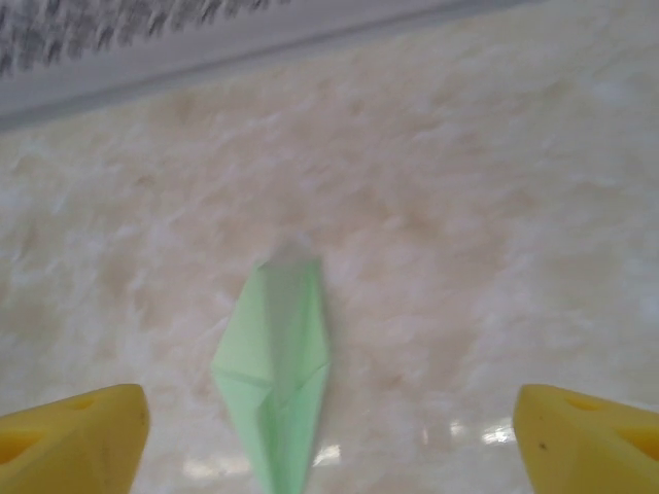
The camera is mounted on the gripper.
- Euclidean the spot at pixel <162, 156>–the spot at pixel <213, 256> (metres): 0.13
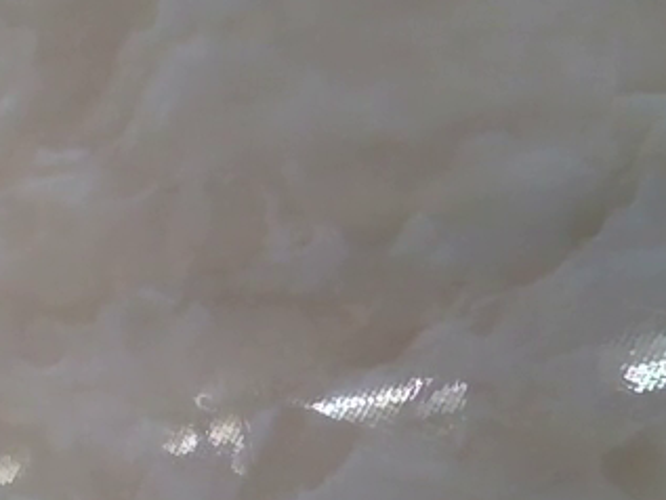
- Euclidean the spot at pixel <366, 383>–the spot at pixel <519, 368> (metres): 0.03
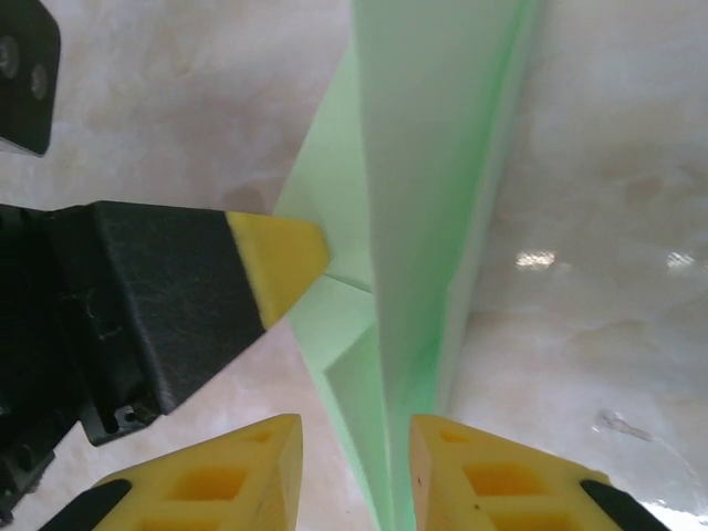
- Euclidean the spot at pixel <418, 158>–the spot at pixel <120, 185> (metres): 0.17
